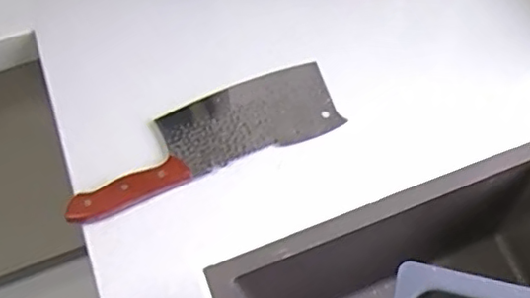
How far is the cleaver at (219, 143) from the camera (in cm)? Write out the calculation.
Edges: (67, 205), (334, 104)
Physical size ≈ 30.7 cm
Size in pixels = √((334 − 67)² + (205 − 104)²) = 285 px
Focal length ≈ 590 px
Distance from the camera = focal length × physical size / size in pixels = 590 × 30.7 / 285 = 63.6 cm
